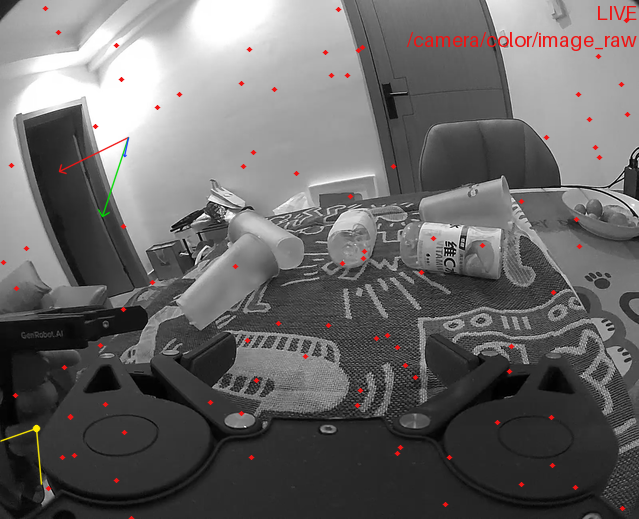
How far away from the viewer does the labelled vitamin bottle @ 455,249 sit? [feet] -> About 1.0 ft.
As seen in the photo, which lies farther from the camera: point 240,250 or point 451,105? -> Point 451,105.
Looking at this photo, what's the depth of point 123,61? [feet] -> About 5.6 ft.
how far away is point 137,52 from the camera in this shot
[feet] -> About 5.4 ft.
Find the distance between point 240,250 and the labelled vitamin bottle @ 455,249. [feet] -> About 0.9 ft.
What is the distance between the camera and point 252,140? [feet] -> About 6.2 ft.
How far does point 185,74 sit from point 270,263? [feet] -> About 7.1 ft.
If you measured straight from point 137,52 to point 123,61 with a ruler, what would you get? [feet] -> About 0.7 ft.
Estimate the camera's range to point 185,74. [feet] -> About 5.6 ft.
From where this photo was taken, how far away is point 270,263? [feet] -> About 1.4 ft.
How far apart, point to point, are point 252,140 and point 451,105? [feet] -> About 4.3 ft.
